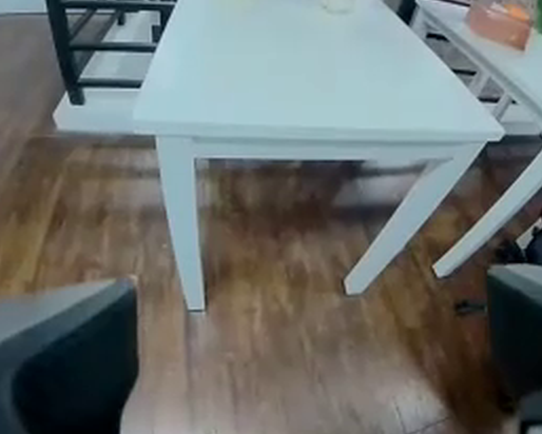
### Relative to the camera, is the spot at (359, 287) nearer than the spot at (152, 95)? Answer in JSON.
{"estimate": false}

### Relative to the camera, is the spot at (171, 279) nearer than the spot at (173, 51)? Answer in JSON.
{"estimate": false}

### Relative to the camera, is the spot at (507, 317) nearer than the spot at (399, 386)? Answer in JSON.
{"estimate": true}

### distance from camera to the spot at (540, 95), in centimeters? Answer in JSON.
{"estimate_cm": 67.3}

